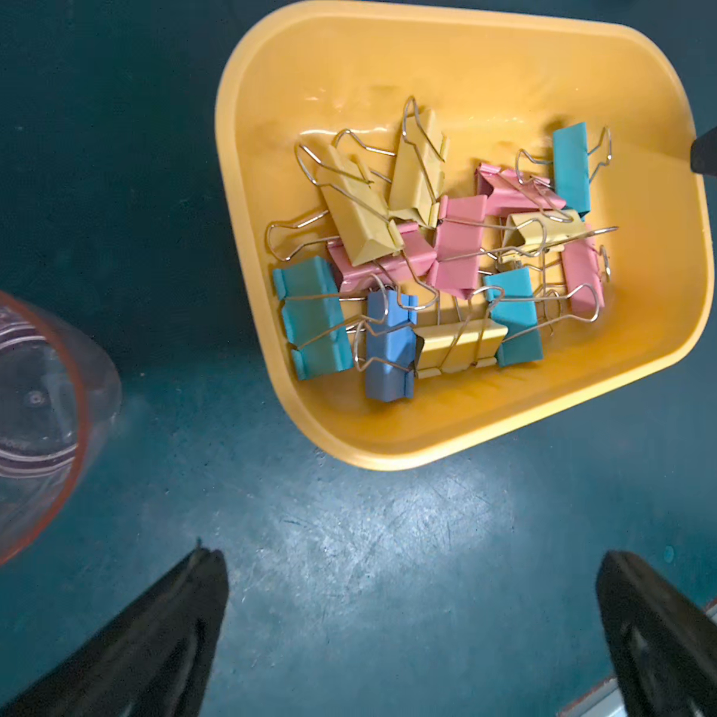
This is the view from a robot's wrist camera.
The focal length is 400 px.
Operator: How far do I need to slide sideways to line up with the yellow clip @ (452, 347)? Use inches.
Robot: right 0.8 inches
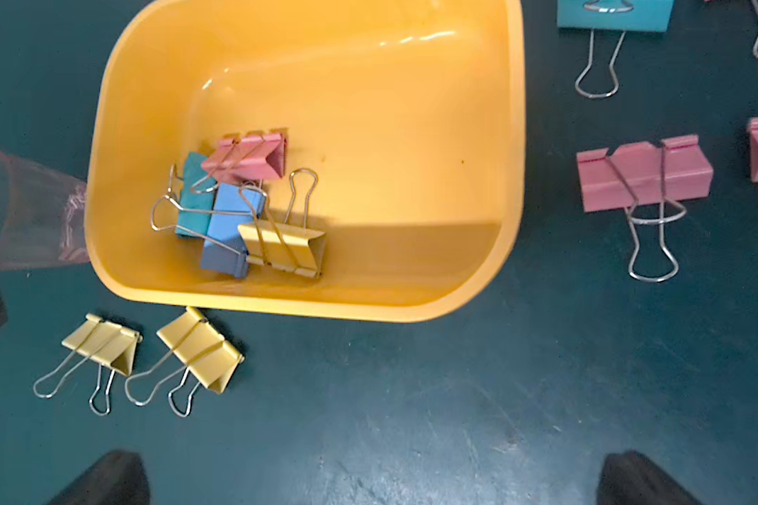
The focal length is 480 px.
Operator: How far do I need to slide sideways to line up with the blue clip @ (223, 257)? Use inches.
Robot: left 3.4 inches
